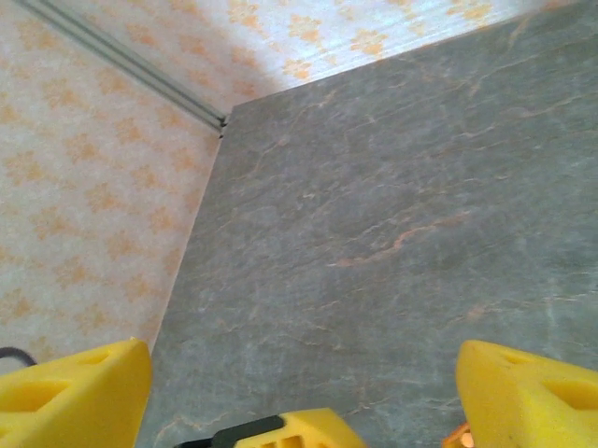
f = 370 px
[request] Pixel column 147, row 407 is it farther from camera than pixel column 285, row 315? (Y/N)
[reply] Y
[request] Seen from the camera, which is farther off, pixel column 468, row 145 or the wall rail at column 131, row 66?
[reply] The wall rail at column 131, row 66
[request] Does pixel column 32, row 188 appear deeper in the image than pixel column 341, row 356? (Y/N)
[reply] Y
[request] Does pixel column 56, row 211 fall at a range of less than 1000 millimeters from the camera? (Y/N)
[reply] Y
